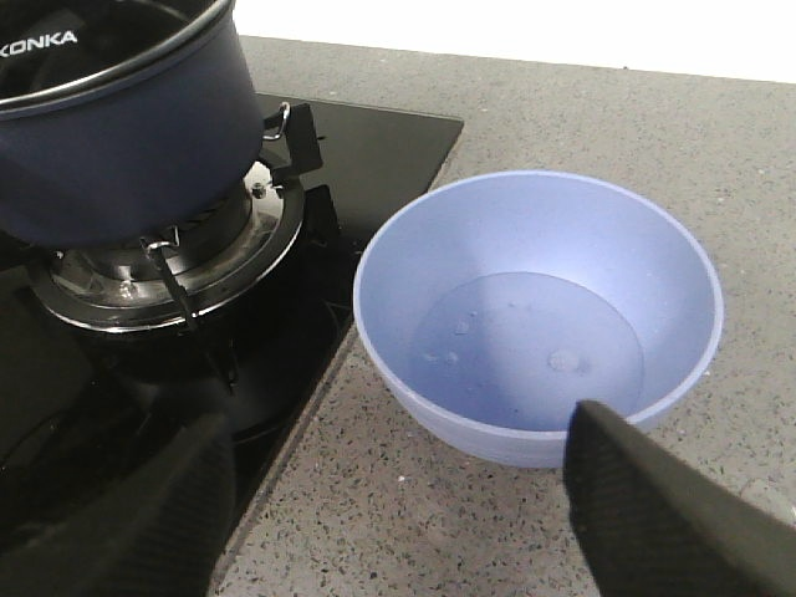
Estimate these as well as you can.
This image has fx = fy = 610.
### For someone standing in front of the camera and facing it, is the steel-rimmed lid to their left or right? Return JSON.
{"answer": "right"}

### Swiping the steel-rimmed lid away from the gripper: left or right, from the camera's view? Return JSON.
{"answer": "left"}

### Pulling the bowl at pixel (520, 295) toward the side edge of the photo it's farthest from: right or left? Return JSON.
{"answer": "left"}

